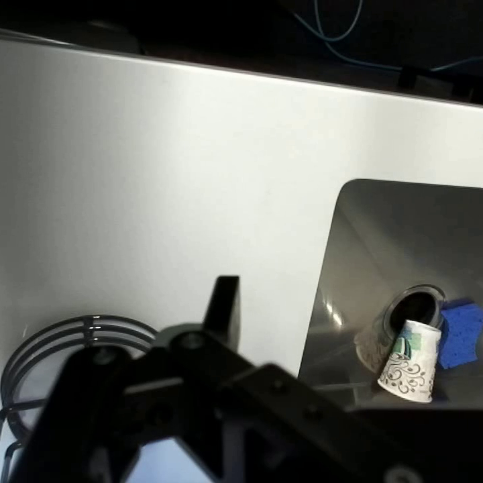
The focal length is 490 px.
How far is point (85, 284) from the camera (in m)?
0.441
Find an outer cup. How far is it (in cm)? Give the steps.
Pixel: (407, 374)
Edge pixels: (391, 352), (434, 368)
Size in pixels = √((434 − 391)² + (368 − 352)²) = 46 px
True size ≈ 7.6 cm
Distance = focal length × true size ÷ size in pixels = 490 × 7.6 ÷ 46 = 81.0 cm
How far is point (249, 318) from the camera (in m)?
0.515
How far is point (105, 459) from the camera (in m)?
0.084
